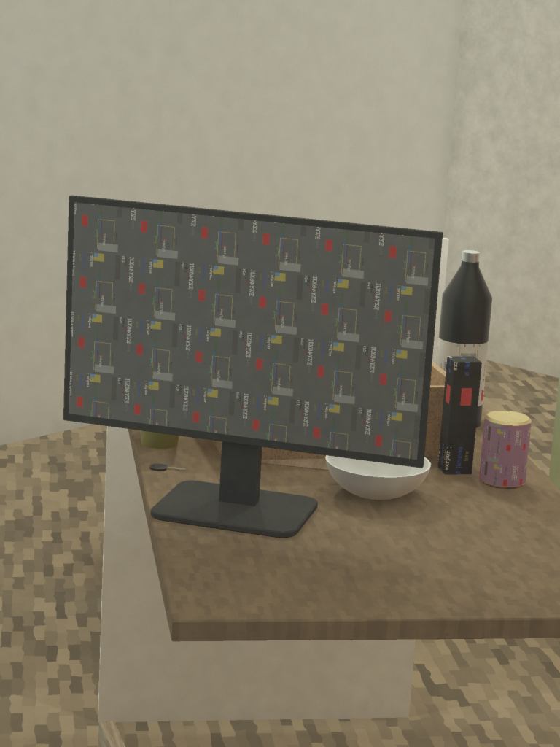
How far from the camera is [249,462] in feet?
7.937

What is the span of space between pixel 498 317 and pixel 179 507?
14.958 feet

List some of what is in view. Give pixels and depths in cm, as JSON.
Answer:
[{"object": "can", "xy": [504, 449], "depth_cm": 259.1}, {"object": "key", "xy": [164, 467], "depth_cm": 260.7}]

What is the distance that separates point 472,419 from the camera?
2651 mm

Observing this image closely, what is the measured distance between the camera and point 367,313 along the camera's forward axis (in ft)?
7.578

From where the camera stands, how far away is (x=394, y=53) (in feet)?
21.191

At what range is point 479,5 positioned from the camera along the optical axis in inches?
262.18

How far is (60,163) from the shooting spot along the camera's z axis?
5.317m

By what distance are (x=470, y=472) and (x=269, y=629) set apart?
28.15 inches

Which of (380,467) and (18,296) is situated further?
(18,296)

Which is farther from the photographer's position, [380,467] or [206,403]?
[380,467]

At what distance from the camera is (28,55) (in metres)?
5.126

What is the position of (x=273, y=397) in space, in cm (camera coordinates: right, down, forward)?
(-1.0, 3.5, 237.5)

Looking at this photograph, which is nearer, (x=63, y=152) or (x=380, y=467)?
(x=380, y=467)

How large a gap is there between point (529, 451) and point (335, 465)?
3174 mm

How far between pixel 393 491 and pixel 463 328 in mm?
491

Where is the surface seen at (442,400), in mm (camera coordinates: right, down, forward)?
(268, 45, 2729)

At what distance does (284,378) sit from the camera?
7.756ft
